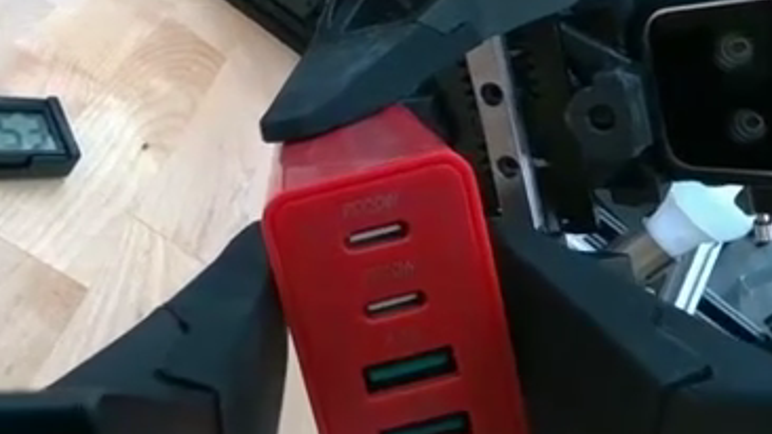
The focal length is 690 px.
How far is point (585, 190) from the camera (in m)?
0.176
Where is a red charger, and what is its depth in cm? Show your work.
Pixel: (374, 218)
Endpoints: (292, 329), (497, 280)
Apparent size = √((497 − 292)² + (329 − 280)²) = 211 px
Real size ≈ 2.7 cm
Distance from the camera = focal length × real size / apparent size = 690 × 2.7 / 211 = 8.8 cm
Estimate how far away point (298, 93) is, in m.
0.124
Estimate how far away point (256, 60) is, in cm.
47.1
